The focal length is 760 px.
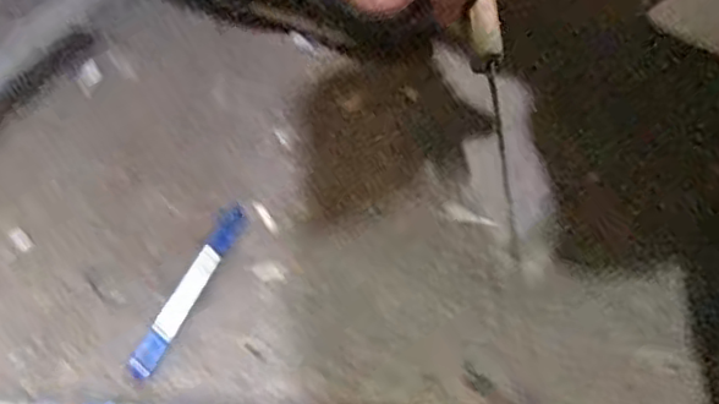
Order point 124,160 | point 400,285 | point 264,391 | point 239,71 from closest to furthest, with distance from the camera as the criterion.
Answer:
point 264,391
point 400,285
point 124,160
point 239,71

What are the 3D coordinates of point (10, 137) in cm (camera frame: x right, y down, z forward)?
(-25.3, -4.6, 54.7)

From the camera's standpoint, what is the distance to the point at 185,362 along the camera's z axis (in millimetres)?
436

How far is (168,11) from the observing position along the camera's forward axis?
61.7cm

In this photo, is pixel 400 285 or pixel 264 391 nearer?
pixel 264 391

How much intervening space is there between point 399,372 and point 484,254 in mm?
104

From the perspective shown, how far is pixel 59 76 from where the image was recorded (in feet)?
1.91

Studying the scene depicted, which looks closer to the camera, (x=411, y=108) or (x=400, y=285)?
(x=400, y=285)

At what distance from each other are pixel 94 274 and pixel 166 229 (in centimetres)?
5.6

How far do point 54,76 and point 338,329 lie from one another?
1.005 feet

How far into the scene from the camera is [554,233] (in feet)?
1.67

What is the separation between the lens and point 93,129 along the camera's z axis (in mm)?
576

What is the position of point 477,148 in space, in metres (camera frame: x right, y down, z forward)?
(0.087, -0.039, 0.557)

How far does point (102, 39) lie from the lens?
23.94 inches

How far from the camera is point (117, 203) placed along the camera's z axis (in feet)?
1.74

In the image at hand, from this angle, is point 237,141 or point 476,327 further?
point 237,141

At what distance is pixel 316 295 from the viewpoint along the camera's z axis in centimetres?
46.9

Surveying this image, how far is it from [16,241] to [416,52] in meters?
0.33

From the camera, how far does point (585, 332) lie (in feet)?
1.51

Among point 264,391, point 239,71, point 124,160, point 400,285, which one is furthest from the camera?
point 239,71

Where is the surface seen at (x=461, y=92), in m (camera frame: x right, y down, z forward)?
(0.081, -0.087, 0.598)

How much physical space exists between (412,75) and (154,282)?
0.26 m

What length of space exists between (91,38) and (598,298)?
1.424 ft
